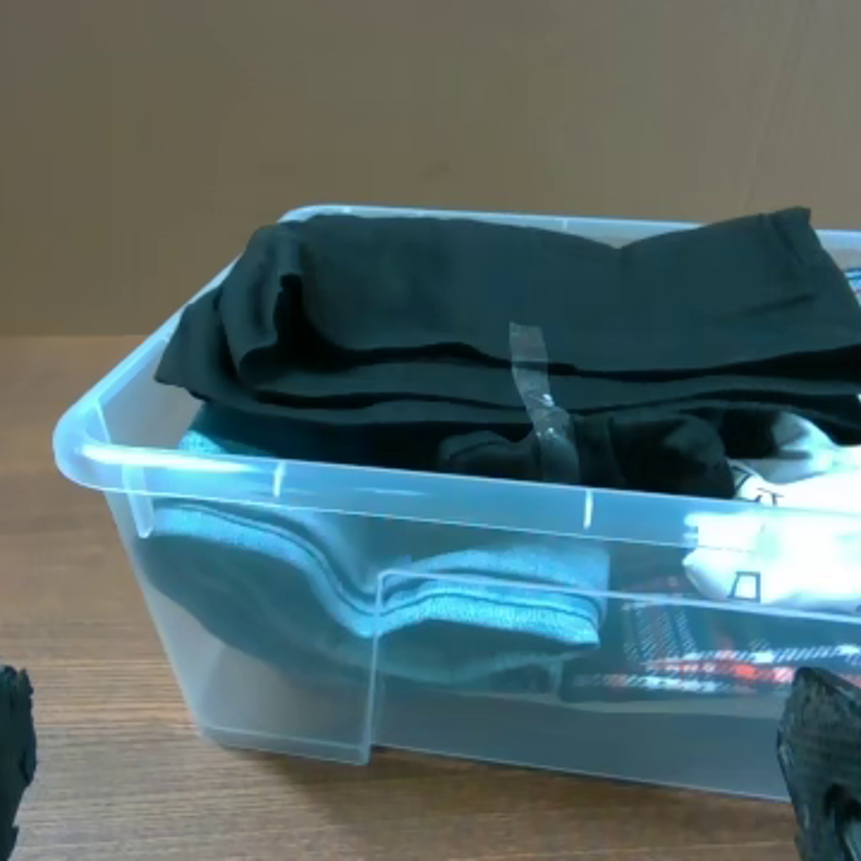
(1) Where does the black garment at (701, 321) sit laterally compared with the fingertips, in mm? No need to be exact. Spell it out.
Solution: one hundred six millimetres right
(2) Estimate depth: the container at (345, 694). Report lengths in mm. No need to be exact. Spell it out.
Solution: two hundred sixty-two millimetres
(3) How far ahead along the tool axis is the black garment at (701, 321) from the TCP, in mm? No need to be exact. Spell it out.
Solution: two hundred five millimetres
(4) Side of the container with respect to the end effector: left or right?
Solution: left
